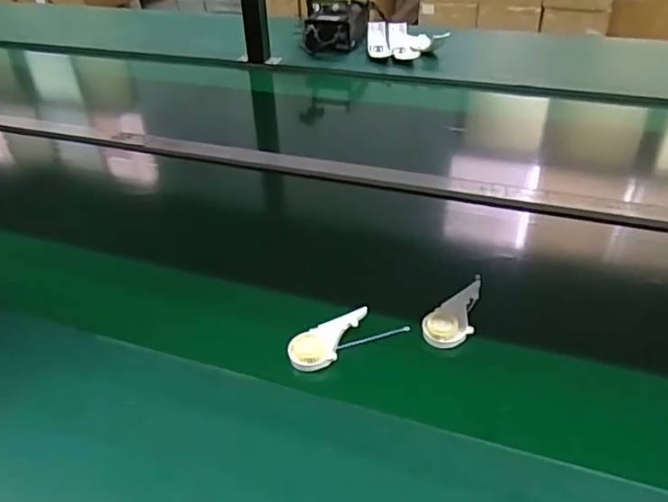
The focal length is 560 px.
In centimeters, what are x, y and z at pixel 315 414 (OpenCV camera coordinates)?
(-1.7, 14.3, 49.0)

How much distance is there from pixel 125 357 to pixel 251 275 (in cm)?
81.7

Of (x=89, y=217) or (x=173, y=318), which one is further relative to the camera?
(x=89, y=217)

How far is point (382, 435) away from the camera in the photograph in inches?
18.59

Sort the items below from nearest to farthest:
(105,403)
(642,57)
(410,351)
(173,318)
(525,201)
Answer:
1. (105,403)
2. (410,351)
3. (173,318)
4. (525,201)
5. (642,57)

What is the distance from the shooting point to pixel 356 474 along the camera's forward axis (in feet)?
1.474

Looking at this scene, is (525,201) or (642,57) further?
(642,57)

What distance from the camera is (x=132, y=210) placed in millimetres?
1121

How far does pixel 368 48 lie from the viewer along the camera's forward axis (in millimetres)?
1278

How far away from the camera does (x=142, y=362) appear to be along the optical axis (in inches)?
22.55

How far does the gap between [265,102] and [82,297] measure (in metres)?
0.802

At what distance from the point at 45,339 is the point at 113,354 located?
0.086 meters

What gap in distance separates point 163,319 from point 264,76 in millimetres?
774

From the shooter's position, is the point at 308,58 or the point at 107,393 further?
the point at 308,58

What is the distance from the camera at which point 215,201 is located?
1.299m

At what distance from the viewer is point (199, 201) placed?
4.157ft

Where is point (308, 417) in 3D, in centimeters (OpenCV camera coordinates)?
(-2.2, 14.6, 48.9)

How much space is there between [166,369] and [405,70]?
0.860m

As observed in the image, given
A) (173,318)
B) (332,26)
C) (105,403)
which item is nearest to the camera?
(105,403)

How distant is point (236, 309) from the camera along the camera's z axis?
2.397 feet

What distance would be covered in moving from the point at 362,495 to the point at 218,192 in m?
0.979

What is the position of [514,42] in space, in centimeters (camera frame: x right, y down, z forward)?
(66.1, -76.2, 207.0)

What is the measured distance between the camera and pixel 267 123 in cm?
135.9
